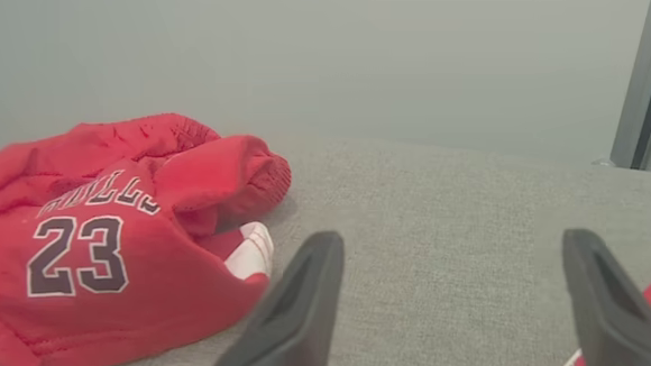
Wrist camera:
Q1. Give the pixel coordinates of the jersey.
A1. column 80, row 249

